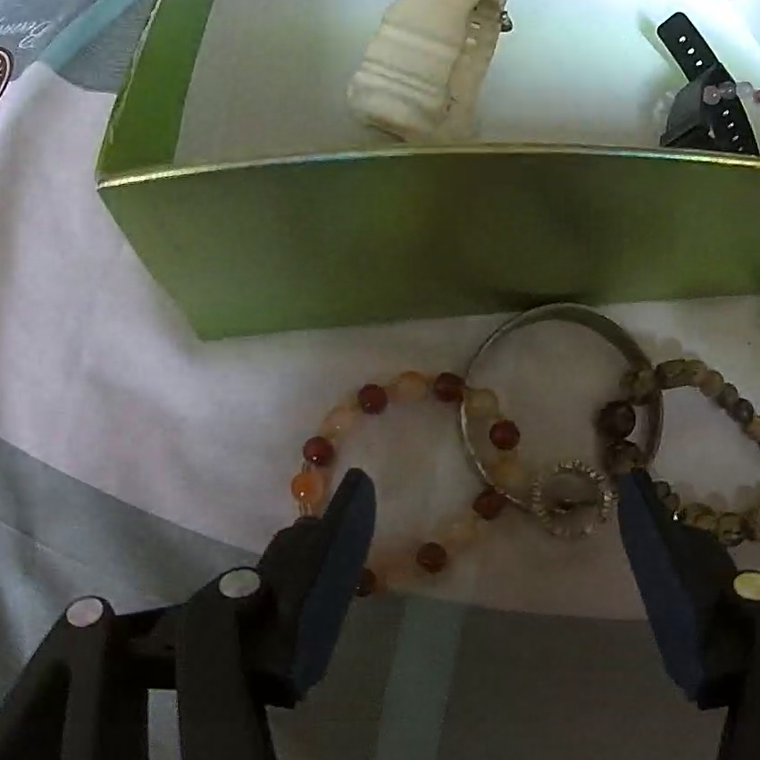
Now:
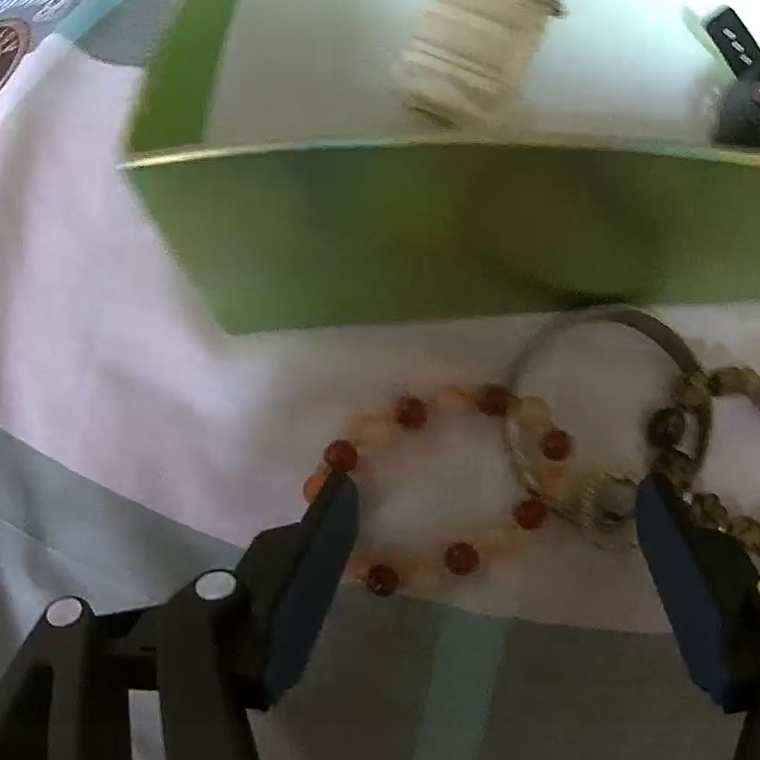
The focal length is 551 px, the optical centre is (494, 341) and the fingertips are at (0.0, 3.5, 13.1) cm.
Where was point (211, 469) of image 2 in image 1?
[188, 467]
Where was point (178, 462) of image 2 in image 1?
[157, 461]
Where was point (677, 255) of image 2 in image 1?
[627, 254]
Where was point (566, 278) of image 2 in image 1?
[518, 279]
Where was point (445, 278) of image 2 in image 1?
[401, 282]
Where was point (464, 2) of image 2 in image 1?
[409, 24]
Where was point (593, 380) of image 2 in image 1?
[543, 377]
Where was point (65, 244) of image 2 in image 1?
[51, 260]
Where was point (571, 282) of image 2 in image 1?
[522, 283]
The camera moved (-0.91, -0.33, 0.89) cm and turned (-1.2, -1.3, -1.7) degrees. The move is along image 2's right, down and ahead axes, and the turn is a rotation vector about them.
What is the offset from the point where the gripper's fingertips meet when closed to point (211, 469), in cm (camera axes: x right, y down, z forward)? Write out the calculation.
Same point in image 1: (188, 467)
Lens distortion: large, but it mostly cancels out here
Corrected for the turn = (188, 467) rotated by (1.2, 1.3, 1.7) degrees = (202, 445)
Shift in y = 445 - 469 = -24 px
Pixels from centre = 445 - 341 = 104 px
Depth = (focal length * move down - pixels from centre * move ahead) / shift = (551 * (-0.33) - 104 * 0.89) / (-24) = (-181.83 - 92.56) / (-24) = -274.39 / (-24) = 11.4 cm
Right of the camera ≈ -6.6 cm
Down from the camera ≈ 3.0 cm
From the fingertips = (right, down, depth) - fingertips = (-6.6, 3.0, 11.4) - (0.0, 3.5, 13.1) = (-6.6, -0.5, -1.7) cm
Between the fingers? no
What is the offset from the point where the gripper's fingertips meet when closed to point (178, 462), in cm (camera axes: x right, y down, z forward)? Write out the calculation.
Same point in image 1: (157, 461)
Lens distortion: too large to triangulate
Depth by eye ≈ 11.7 cm
Right of the camera ≈ -7.8 cm
Down from the camera ≈ 3.0 cm
From the fingertips = (right, down, depth) - fingertips = (-7.8, 3.0, 11.7) - (0.0, 3.5, 13.1) = (-7.8, -0.5, -1.4) cm
Between the fingers? no
